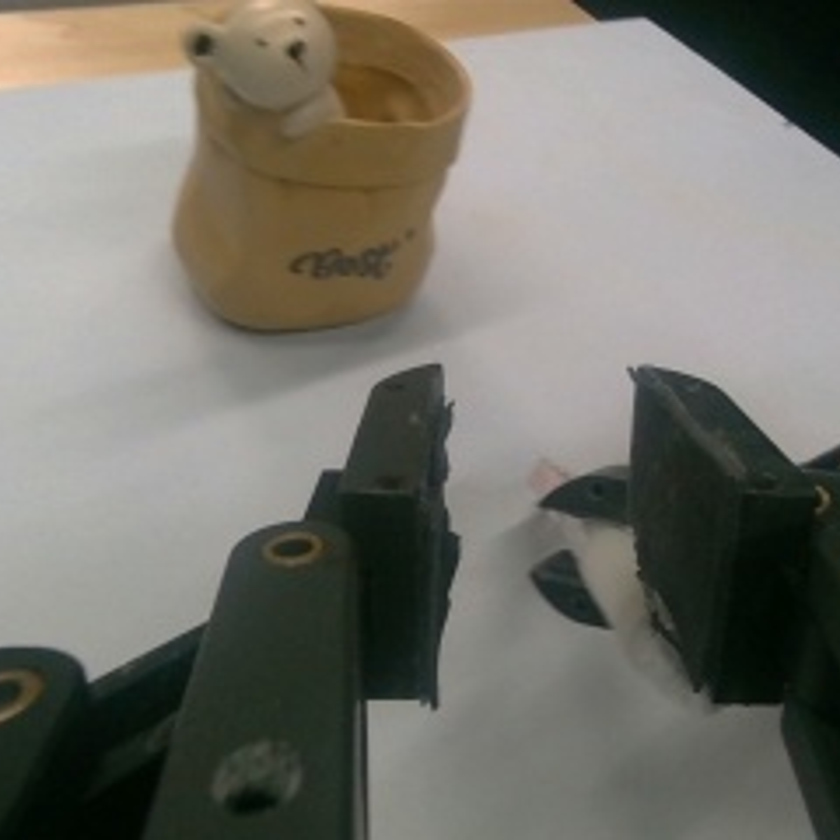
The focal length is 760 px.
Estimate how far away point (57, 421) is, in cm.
20.9
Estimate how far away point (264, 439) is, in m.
0.222
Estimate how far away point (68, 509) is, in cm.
19.4
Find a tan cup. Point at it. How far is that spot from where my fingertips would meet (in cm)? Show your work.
Where the fingertips would meet: at (530, 433), depth ≈ 11.2 cm
Tan cup: at (306, 239), depth ≈ 21.8 cm
Forward = object depth - fingertip depth = 21.8 - 11.2 = 10.6 cm
Right of the fingertips ≈ -5.5 cm
Down from the fingertips ≈ -5.4 cm
Straight-line distance = √(forward² + right² + down²) = √(10.6² + (-5.5)² + (-5.4)²) = 13.1 cm
